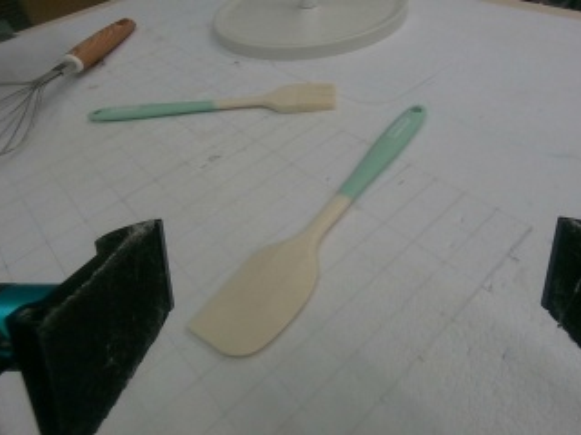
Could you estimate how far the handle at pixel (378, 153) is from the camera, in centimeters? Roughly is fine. 25 cm
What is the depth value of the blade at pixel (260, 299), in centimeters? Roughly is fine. 19 cm
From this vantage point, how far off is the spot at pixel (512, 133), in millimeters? 248 mm
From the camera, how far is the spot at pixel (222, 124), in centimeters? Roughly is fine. 30 cm
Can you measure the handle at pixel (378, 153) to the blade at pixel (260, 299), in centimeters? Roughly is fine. 12 cm
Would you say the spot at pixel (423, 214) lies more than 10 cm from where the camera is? yes
